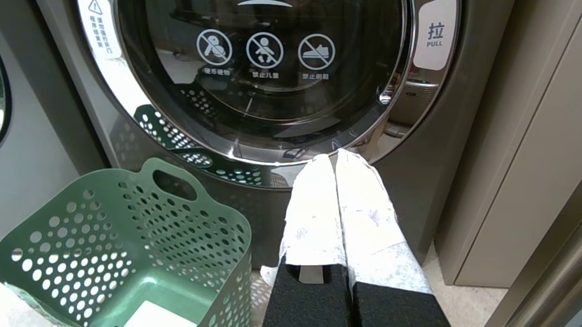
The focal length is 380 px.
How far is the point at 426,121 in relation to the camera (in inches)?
23.94

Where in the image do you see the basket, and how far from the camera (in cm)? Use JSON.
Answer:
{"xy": [73, 243], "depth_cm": 74.6}

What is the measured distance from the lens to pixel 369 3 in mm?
506

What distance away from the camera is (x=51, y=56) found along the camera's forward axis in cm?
65.5

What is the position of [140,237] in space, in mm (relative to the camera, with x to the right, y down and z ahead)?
(-338, 166, 851)

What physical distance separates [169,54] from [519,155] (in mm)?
579

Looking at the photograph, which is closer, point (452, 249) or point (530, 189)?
point (530, 189)

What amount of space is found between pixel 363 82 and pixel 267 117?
6.49 inches

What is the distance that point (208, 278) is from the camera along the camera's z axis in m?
0.840

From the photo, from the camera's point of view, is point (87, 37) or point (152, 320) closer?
point (87, 37)

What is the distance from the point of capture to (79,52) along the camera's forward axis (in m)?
0.603

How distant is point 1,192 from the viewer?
831 mm

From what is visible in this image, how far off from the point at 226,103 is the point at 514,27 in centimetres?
45.0

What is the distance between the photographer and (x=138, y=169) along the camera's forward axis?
2.465ft

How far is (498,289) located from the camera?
869 mm

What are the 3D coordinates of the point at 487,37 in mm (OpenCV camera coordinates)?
(273, -175, 525)

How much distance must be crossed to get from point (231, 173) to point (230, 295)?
22.3 cm

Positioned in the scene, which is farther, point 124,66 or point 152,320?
point 152,320
